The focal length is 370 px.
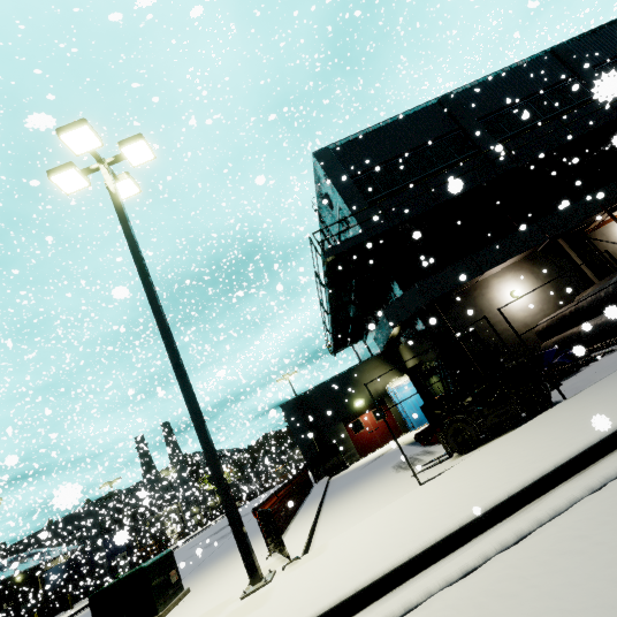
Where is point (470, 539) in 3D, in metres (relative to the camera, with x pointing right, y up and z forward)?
(1.74, -2.46, 3.94)

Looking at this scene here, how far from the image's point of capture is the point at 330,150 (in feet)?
65.0

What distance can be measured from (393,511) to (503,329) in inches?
494

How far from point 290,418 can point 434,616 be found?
67.2ft

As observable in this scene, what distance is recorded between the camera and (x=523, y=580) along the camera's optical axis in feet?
9.76

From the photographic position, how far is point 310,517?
33.8ft

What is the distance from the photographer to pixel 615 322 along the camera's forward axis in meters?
10.7

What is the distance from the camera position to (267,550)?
29.3 feet

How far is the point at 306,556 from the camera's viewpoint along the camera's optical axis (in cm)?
635

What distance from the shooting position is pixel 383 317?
56.4ft

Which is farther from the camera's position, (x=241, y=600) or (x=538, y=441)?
(x=241, y=600)

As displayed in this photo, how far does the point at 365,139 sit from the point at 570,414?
716 inches

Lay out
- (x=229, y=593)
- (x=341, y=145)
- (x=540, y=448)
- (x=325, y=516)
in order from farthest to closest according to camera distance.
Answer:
(x=341, y=145), (x=325, y=516), (x=229, y=593), (x=540, y=448)

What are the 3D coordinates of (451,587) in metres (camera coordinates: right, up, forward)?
(1.34, -2.59, 3.45)

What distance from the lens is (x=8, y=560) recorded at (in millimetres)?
46565

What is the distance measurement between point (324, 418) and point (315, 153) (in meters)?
15.6

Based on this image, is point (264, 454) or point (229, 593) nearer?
point (229, 593)

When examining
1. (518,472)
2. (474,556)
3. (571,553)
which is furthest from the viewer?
(518,472)

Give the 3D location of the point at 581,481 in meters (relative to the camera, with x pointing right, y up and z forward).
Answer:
(2.91, -1.83, 3.83)

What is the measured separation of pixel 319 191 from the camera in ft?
75.6

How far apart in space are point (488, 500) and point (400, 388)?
700 inches

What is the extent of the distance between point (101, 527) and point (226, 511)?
6032 cm

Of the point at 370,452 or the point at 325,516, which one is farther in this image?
the point at 370,452
